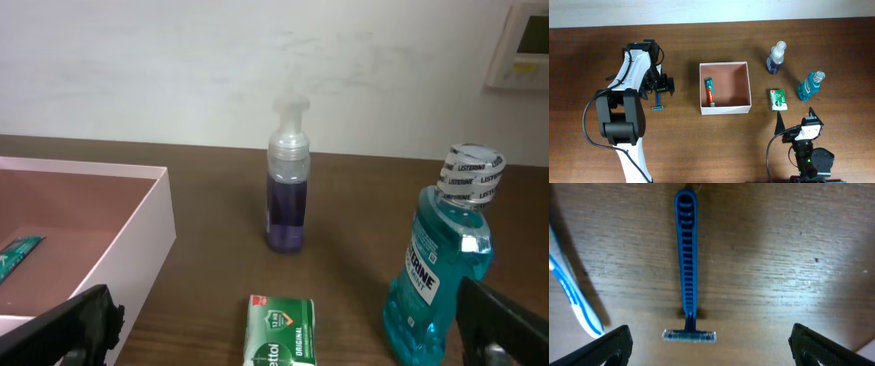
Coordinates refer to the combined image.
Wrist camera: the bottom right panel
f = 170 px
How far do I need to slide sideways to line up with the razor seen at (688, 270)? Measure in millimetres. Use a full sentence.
Measured left/right from the fingertips, the razor seen at (688, 270) sits 14 millimetres to the left.
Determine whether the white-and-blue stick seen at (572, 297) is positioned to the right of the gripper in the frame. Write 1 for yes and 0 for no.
0
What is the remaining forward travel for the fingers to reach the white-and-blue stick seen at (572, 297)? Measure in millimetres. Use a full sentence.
The fingertips would come level with the white-and-blue stick seen at (572, 297) after a forward move of 25 millimetres.
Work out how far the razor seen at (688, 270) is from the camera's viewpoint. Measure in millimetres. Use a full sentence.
The z-distance from the camera to the razor seen at (688, 270) is 102 millimetres.
